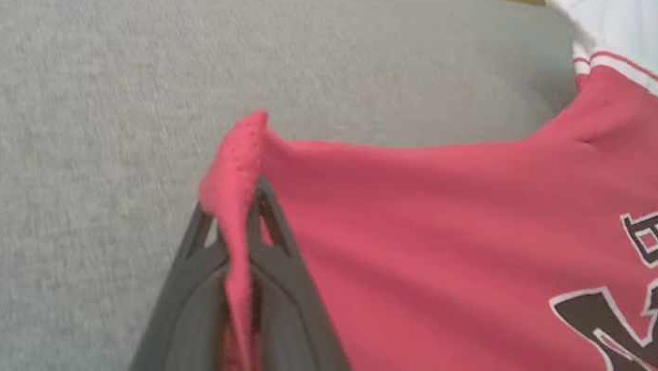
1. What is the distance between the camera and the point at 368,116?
23.3 cm.
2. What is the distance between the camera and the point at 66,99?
15.6 cm.
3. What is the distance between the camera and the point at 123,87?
17.1 cm.
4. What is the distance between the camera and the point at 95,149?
15.0 cm.
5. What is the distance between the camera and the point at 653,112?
29.7 cm.
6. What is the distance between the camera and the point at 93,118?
15.7 cm.
